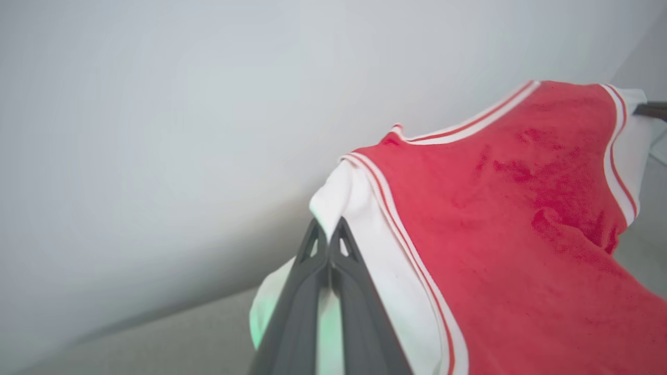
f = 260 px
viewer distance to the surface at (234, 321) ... 0.254m
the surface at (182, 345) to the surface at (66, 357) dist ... 0.118m
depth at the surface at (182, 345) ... 0.231m
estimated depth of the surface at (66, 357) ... 0.227m
